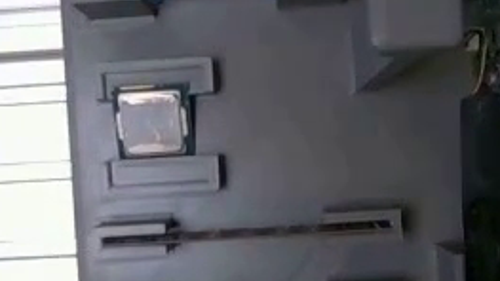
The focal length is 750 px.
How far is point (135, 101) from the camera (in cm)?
36.1
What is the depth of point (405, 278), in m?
0.369
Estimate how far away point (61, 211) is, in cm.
38.0
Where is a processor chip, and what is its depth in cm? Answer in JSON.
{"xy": [153, 114], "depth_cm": 36.2}
